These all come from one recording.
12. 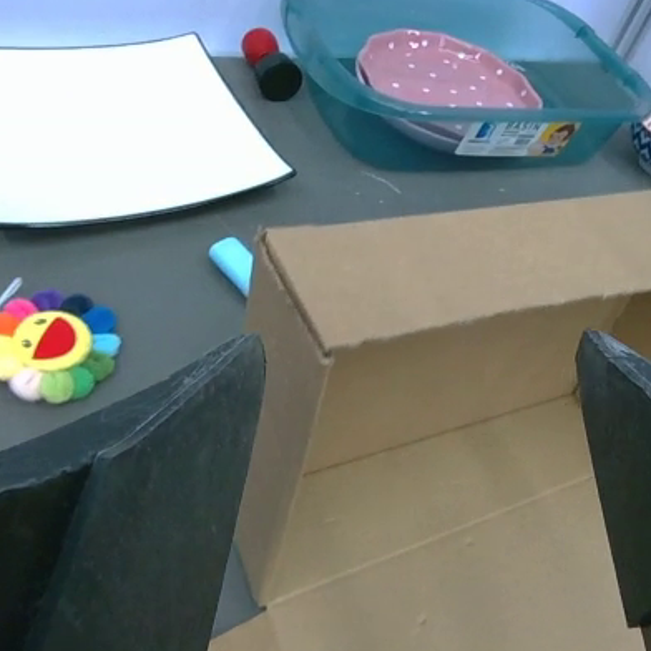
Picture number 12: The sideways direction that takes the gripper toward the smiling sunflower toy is left.
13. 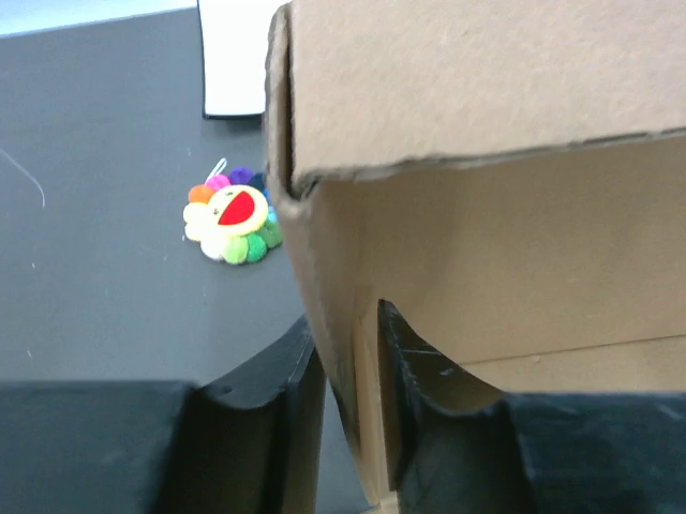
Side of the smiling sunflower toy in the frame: left.
